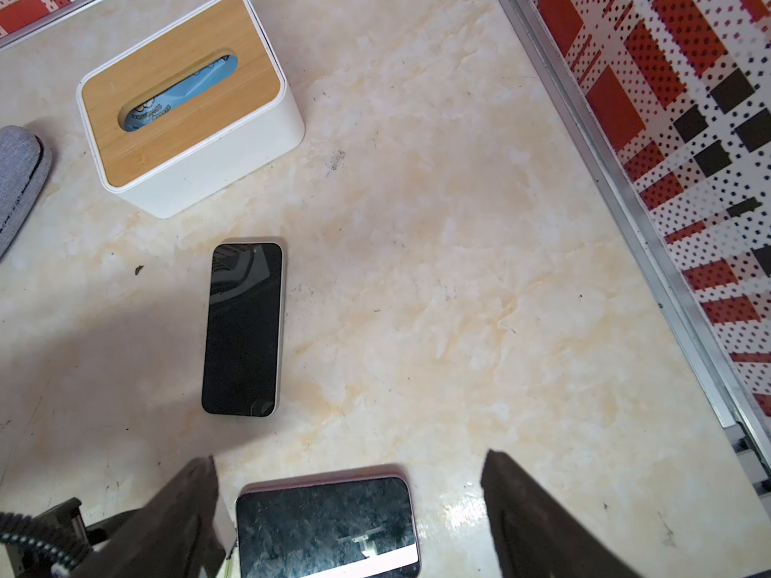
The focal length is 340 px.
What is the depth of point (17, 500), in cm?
32.0
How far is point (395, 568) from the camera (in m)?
0.263
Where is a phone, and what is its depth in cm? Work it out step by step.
Pixel: (247, 288)
Edge pixels: (207, 325), (282, 330)
Size in pixels = sqrt((282 - 207)**2 + (330 - 325)**2) = 75 px
Actual size ~ 7.3 cm
Distance from the camera = focal length * actual size / size in pixels = 340 * 7.3 / 75 = 33.1 cm
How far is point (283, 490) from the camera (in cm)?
28.2
